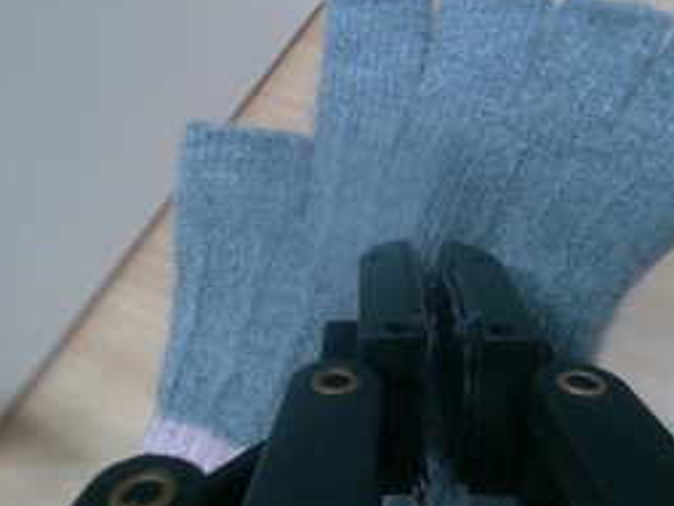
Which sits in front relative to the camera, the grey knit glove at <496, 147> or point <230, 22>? The grey knit glove at <496, 147> sits closer.
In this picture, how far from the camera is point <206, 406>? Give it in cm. The camera is 12.8 centimeters from point <206, 406>.
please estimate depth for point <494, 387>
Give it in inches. Approximately 2.9 inches.
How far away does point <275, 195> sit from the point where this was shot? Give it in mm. Looks like 142 millimeters.
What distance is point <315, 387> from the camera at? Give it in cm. Maybe 6.9 centimeters.
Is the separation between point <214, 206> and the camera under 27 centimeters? Yes.
